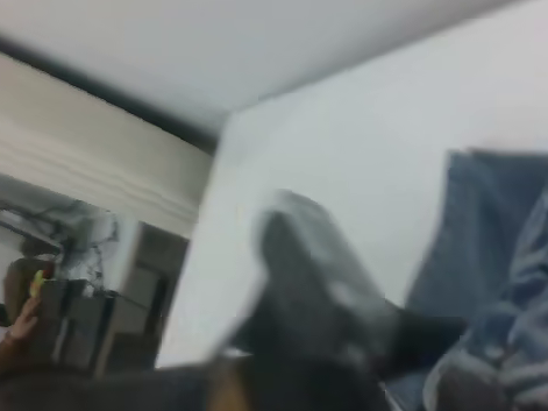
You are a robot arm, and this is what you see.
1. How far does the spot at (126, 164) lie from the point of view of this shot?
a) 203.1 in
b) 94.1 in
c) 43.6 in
c)
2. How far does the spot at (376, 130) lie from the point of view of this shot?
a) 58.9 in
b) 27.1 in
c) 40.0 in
b)
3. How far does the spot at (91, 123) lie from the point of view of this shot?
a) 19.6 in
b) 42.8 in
b)
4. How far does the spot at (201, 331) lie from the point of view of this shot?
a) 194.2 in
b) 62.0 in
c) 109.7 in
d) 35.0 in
d)
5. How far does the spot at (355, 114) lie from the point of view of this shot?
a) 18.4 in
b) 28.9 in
b)
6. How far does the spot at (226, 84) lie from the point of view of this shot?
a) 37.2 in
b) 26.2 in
a)
